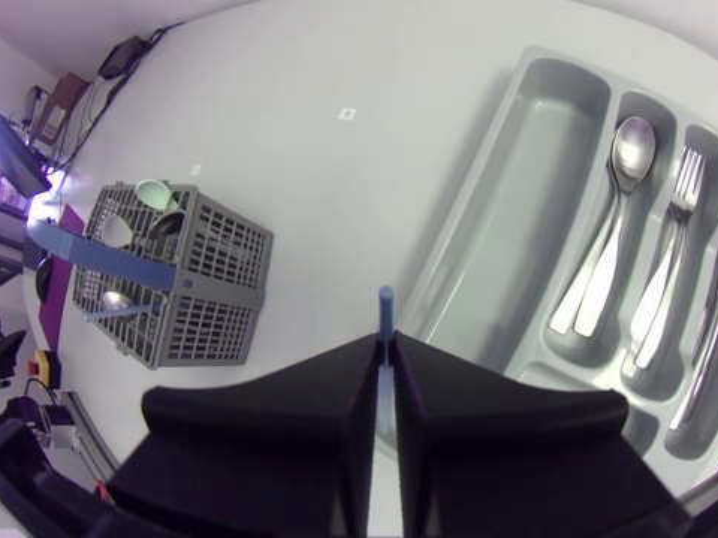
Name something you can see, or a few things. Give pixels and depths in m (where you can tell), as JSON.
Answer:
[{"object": "spoon", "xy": [606, 224], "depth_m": 0.222}, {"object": "fork", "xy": [669, 245], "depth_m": 0.192}, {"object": "knife", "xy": [715, 325]}]

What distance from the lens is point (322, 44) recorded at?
0.389 meters

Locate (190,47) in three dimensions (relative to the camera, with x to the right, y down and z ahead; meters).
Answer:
(-0.382, -0.472, 0.558)

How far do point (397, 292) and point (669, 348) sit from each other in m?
0.240

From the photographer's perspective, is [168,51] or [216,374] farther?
[168,51]

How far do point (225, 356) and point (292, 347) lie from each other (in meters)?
0.069

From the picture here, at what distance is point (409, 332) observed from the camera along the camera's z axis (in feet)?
0.773

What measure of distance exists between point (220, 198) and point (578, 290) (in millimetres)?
395

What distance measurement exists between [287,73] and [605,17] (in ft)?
1.404

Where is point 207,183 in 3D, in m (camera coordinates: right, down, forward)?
(-0.203, -0.110, 0.409)

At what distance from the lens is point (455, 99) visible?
0.982 ft

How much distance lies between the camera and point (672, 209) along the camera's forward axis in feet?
0.631

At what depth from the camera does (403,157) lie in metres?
0.307

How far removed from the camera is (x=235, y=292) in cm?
29.6

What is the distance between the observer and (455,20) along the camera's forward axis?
1.047 feet

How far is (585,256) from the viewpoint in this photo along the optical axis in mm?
227

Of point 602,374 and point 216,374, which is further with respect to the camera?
point 216,374

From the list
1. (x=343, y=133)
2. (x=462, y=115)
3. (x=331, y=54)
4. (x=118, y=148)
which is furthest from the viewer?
(x=118, y=148)
